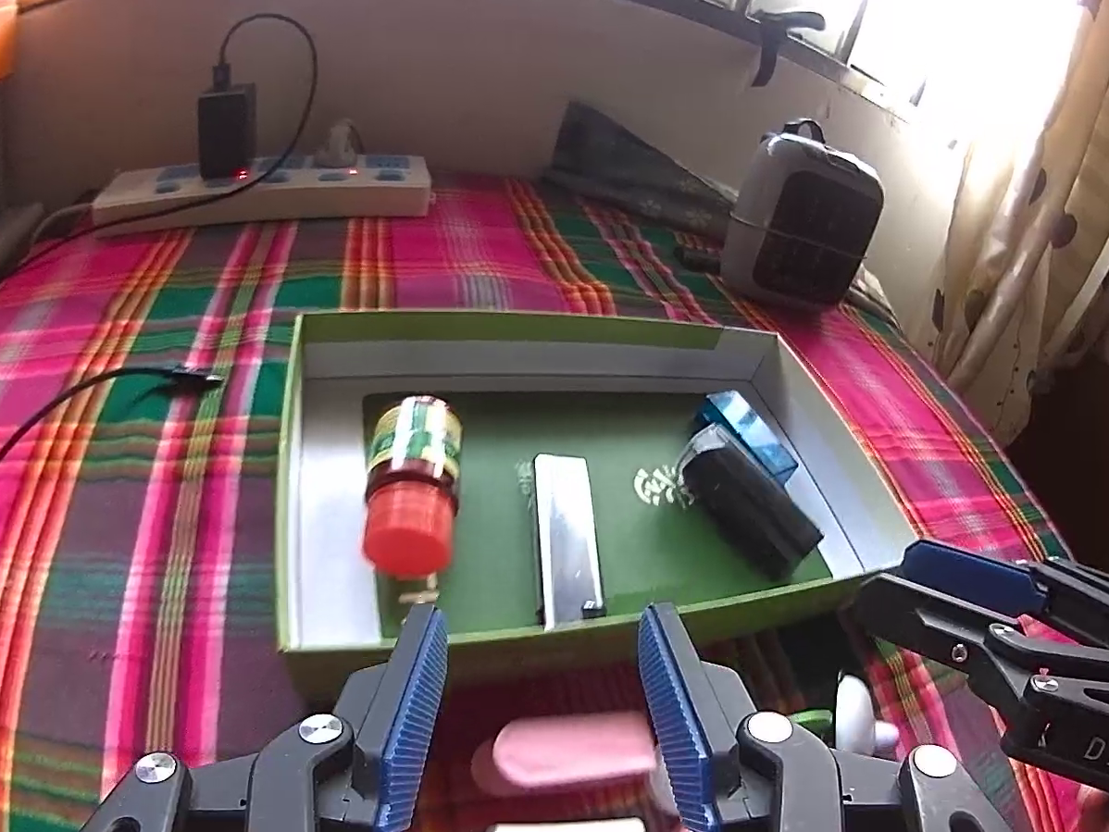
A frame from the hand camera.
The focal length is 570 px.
A curtain drawn sideways across the camera's view hides the power strip sooner than the flat silver bar. Was it drawn from the left or right?
Options: left | right
Answer: left
If an outpainting tool extended the scene outward past the flat silver bar, away from the power strip, which border would grow, right or left?
Options: left | right
Answer: right
A curtain is raised over the photo from its bottom edge. Which of the flat silver bar or the power strip gets covered first?
Options: the power strip | the flat silver bar
Answer: the flat silver bar
Relative to the flat silver bar, does the power strip belong to the foreground or the background of the shot?
Options: the background | the foreground
Answer: the background
